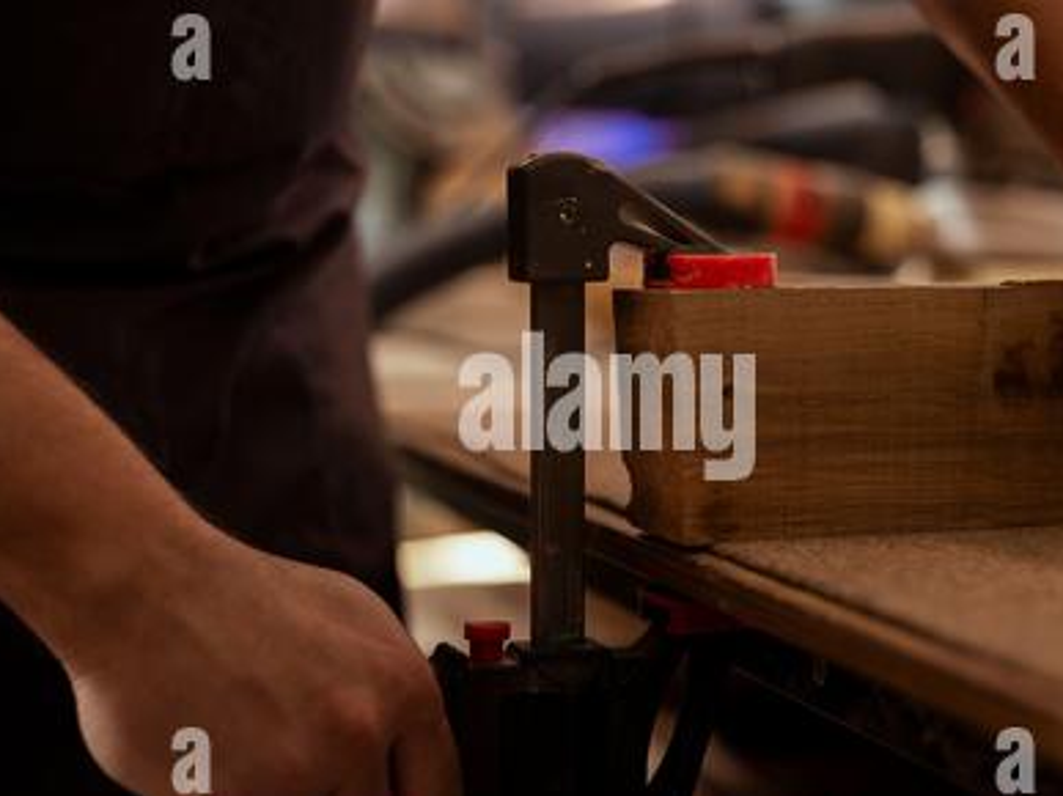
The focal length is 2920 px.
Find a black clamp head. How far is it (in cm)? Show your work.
Location: (586, 220)
Edge pixels: (509, 212), (723, 248)
Size in the image = sqrt((723 - 509)**2 + (248 - 212)**2) = 217 px
Physical size ~ 6.8 cm
Distance = focal length * physical size / size in the image = 2920 * 6.8 / 217 = 91.5 cm
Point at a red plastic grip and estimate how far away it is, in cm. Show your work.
Location: (721, 270)
Edge pixels: (668, 273), (775, 270)
Size in the image = sqrt((775 - 668)**2 + (273 - 270)**2) = 107 px
Physical size ~ 3.3 cm
Distance = focal length * physical size / size in the image = 2920 * 3.3 / 107 = 90.1 cm
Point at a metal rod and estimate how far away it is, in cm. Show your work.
Location: (556, 481)
Edge pixels: (556, 284), (556, 646)
Size in the image = 646 - 284 = 362 px
Physical size ~ 11.5 cm
Distance = focal length * physical size / size in the image = 2920 * 11.5 / 362 = 92.8 cm
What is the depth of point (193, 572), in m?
0.856
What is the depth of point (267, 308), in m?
1.182
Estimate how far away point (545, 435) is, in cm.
91.2
